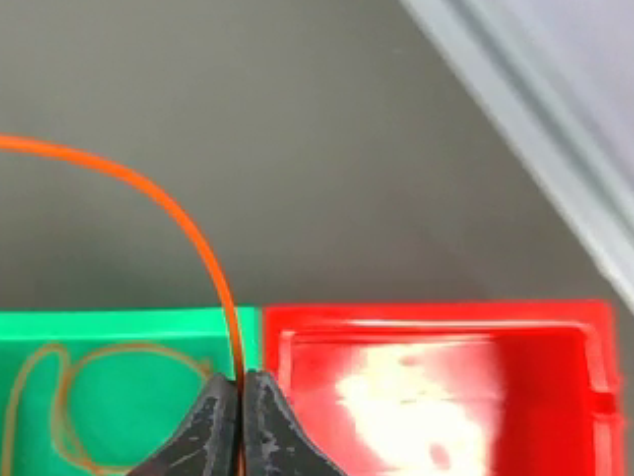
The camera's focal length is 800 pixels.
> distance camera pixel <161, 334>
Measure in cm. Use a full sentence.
The z-distance from the camera to pixel <161, 334> is 27.4 cm.
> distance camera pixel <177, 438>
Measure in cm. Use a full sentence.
The z-distance from the camera to pixel <177, 438> is 10.6 cm.
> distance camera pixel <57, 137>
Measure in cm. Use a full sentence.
The z-distance from the camera to pixel <57, 137> is 36.5 cm.
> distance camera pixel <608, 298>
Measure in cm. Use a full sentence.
The z-distance from the camera to pixel <608, 298> is 36.2 cm.
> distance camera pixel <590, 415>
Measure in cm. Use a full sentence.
The z-distance from the camera to pixel <590, 415> is 27.6 cm.
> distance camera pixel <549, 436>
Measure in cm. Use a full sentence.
The z-distance from the camera to pixel <549, 436> is 31.6 cm.
